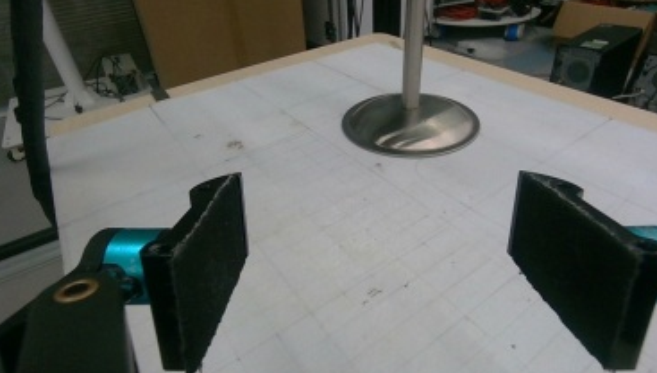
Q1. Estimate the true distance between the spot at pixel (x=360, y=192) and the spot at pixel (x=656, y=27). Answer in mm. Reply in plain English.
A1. Between the spot at pixel (x=360, y=192) and the spot at pixel (x=656, y=27), the distance is 2725 millimeters.

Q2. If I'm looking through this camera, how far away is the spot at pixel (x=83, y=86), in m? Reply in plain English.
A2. The spot at pixel (x=83, y=86) has a depth from the camera of 2.088 meters.

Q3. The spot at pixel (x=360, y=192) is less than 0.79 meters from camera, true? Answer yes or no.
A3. Yes.

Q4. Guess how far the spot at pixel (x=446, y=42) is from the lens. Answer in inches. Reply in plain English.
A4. The distance from the camera to the spot at pixel (x=446, y=42) is 112.4 inches.

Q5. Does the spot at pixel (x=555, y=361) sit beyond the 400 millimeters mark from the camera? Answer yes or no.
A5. No.

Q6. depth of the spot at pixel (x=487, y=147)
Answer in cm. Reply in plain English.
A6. Along the camera's viewing axis, the spot at pixel (x=487, y=147) is 37.4 centimeters out.

